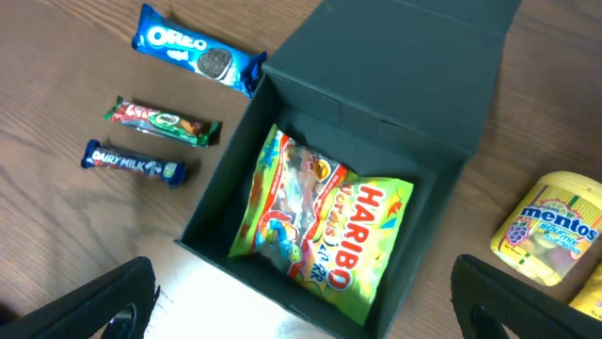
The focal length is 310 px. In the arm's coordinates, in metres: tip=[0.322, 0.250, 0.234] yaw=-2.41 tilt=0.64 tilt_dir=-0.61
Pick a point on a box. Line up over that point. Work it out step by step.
Box: pixel (374, 90)
Spot straight below the gripper: (334, 243)
Error right in the picture: about 0.041 m
Error up in the picture: about 0.137 m
Picture right, in the arm's axes = (cos(yaw), sin(yaw)) = (cos(-2.41), sin(-2.41)) = (-0.744, -0.668)
Picture up, in the arm's axes = (-sin(yaw), cos(yaw)) = (0.668, -0.744)
Move = error right * picture right + error up * picture up = 0.041 * (-0.744, -0.668) + 0.137 * (0.668, -0.744) = (0.061, -0.129) m
New position = tip + move = (0.322, 0.250) + (0.061, -0.129) = (0.383, 0.121) m
Distance to move = sqrt(0.061^2 + (-0.129)^2) = 0.143 m
Lined up before the move (within 0.02 m)? 0.143 >= 0.02, so no
